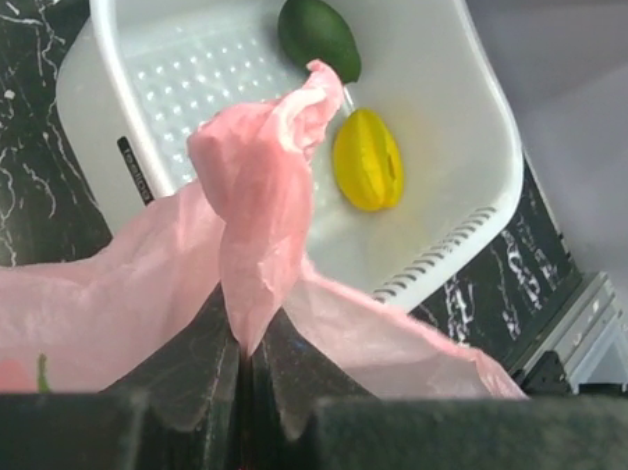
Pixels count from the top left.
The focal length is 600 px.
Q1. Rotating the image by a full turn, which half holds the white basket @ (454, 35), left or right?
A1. Right.

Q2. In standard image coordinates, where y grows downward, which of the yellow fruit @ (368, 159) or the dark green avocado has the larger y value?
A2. The yellow fruit.

